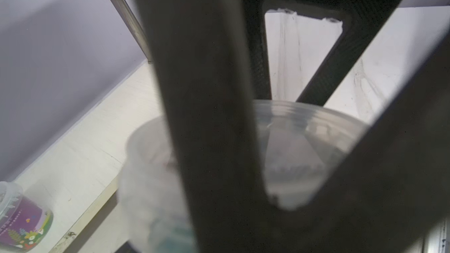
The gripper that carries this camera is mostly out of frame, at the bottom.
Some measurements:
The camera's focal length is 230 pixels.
The remaining forward travel before the fingers are even with the container near 0,219 is 4.4 inches.
In the photo, the container near 0,219 is found to the left of the gripper.
